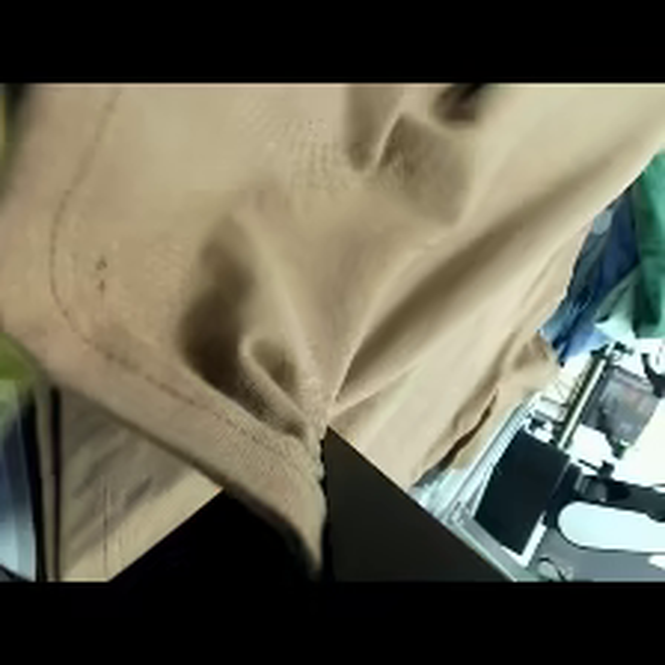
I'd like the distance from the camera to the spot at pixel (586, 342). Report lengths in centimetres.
I'd estimate 102.0 centimetres.
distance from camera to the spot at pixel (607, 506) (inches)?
Depth: 32.7 inches.
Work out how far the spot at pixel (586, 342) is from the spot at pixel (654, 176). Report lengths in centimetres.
About 28.1 centimetres, straight-line.
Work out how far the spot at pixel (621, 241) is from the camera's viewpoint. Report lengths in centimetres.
I'd say 89.4 centimetres.
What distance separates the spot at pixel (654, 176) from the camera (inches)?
Roughly 32.0 inches.
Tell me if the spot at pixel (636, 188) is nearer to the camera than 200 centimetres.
Yes.
